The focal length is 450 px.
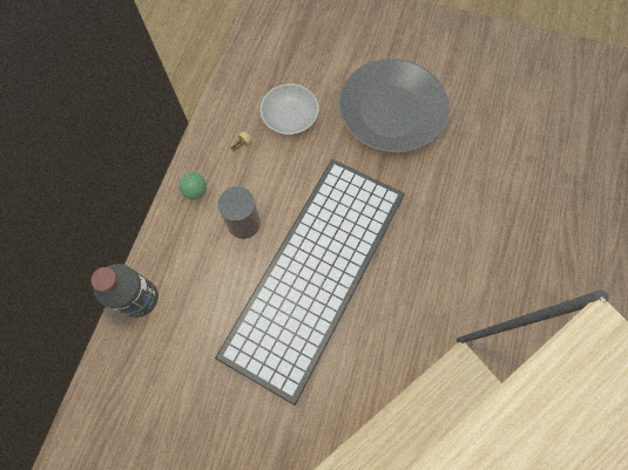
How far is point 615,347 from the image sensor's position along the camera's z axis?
33.5 cm

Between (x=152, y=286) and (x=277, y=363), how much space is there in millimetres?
214

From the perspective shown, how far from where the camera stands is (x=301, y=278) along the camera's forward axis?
67.1 centimetres

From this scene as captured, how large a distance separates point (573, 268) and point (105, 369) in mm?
705

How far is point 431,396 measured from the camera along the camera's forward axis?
0.624m

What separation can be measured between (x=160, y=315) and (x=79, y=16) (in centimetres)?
69.1

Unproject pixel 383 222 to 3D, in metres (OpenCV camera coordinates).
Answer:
(0.105, -0.019, 0.698)

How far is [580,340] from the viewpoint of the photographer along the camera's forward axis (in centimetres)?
33.6

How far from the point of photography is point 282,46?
2.698 feet

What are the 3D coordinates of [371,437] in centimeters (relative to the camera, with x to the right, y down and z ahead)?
(7.6, 27.1, 60.6)

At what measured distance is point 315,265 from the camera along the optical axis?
67.4cm

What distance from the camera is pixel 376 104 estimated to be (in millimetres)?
780

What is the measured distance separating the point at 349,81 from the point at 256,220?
295 mm

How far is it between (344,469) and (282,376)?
0.466 ft

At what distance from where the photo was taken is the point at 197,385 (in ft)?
2.076

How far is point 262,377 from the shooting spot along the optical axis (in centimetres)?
62.1

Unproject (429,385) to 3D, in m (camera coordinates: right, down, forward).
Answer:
(0.157, 0.206, 0.629)
